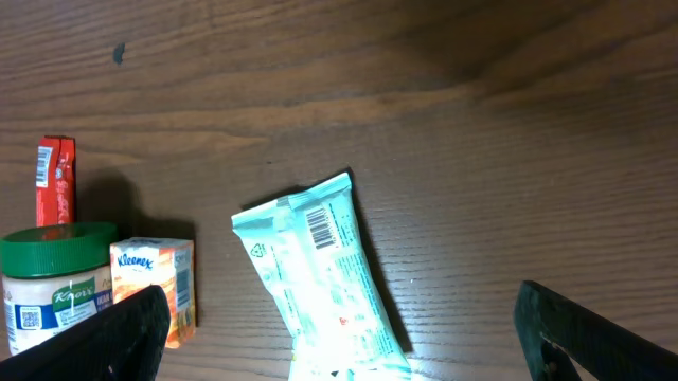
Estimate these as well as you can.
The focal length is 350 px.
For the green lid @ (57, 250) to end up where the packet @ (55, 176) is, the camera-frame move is 1.6 in to the left, 2.0 in up and 1.9 in forward.
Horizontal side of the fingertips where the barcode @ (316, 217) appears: left
